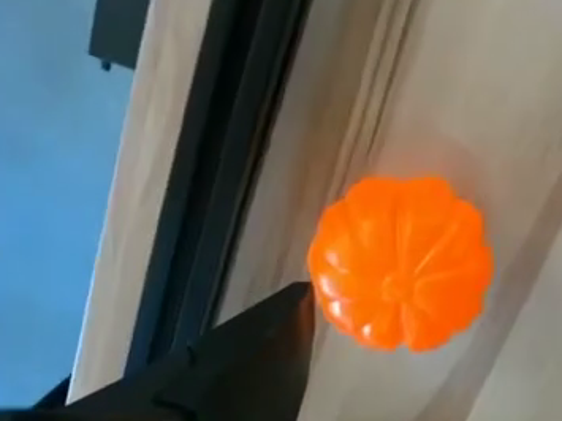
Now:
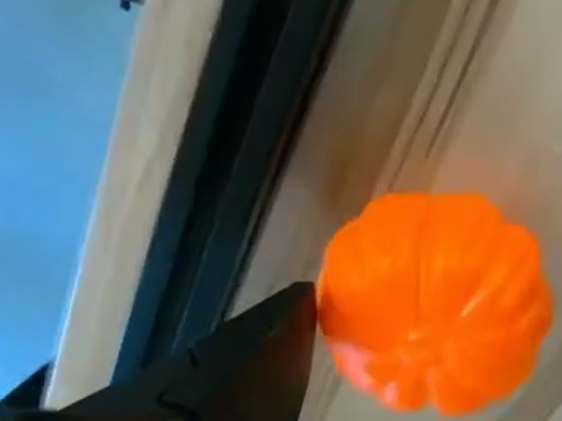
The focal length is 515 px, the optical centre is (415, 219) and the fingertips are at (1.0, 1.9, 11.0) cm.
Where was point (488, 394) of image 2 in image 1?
[450, 327]
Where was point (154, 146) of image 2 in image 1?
[152, 164]
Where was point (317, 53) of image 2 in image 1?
[281, 59]
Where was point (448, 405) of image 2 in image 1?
[417, 341]
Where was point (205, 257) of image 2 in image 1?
[199, 247]
